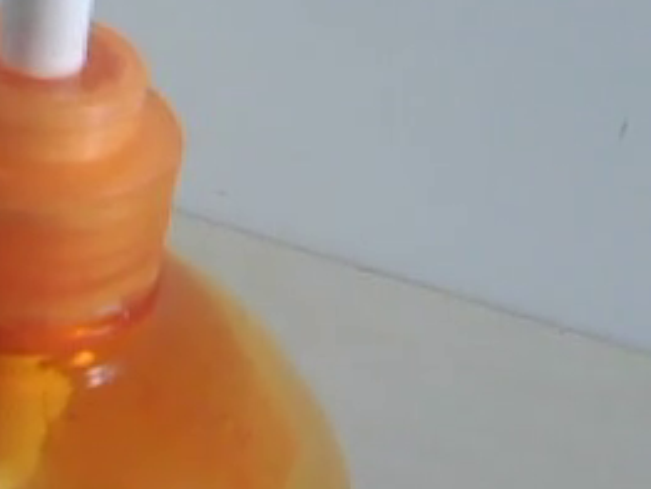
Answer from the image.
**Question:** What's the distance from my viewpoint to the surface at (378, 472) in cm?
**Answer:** 46

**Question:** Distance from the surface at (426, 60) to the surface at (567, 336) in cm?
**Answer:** 15

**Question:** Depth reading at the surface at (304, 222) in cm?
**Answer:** 57

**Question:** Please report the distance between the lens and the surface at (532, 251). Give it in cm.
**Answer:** 55

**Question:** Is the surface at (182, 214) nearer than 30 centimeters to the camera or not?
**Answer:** no

